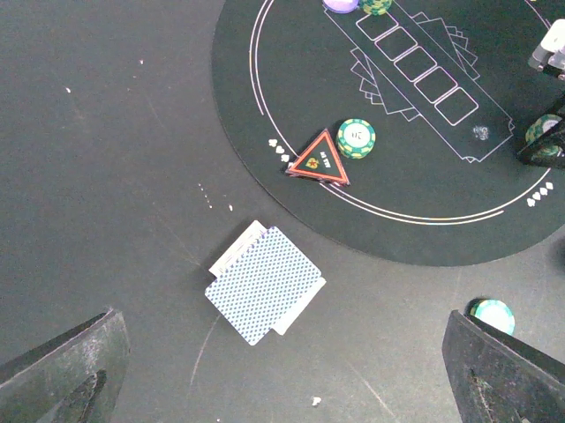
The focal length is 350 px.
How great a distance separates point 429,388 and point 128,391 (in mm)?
277

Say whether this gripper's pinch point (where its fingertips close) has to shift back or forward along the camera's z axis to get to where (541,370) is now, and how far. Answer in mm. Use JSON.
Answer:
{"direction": "back", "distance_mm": 34}

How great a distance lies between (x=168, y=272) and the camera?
335mm

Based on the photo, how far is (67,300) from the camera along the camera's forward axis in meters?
0.32

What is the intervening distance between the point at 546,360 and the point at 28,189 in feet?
1.38

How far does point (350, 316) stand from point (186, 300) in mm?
158

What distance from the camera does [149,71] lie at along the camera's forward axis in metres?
0.39

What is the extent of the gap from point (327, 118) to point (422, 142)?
11.0 cm

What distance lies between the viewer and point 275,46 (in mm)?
406

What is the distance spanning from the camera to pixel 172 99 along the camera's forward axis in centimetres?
38.2

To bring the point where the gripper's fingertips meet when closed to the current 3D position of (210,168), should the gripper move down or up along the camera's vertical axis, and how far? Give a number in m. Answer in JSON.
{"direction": "up", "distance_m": 0.081}

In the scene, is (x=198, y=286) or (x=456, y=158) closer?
(x=198, y=286)

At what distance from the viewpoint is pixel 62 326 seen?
317 mm

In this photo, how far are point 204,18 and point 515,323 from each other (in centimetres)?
47.9

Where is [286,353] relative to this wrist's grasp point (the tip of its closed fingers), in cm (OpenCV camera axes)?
(0.2, 9.8, 22.7)

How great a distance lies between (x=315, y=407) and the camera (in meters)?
0.31

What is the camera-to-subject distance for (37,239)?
0.34 metres

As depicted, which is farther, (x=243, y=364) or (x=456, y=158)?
(x=456, y=158)

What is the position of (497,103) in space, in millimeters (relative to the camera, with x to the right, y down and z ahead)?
(254, -131, 406)

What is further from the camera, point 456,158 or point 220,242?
point 456,158

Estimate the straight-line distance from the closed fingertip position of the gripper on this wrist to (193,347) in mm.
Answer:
255

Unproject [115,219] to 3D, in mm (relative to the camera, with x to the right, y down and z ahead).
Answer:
(-168, 6, 345)

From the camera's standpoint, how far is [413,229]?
36.0cm

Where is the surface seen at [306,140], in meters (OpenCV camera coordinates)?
(0.026, -0.080, 0.378)

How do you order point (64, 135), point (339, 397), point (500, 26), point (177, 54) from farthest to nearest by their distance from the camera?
1. point (500, 26)
2. point (177, 54)
3. point (64, 135)
4. point (339, 397)

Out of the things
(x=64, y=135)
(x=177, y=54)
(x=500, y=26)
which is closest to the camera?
(x=64, y=135)

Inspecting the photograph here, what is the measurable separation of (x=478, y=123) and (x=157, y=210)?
370mm
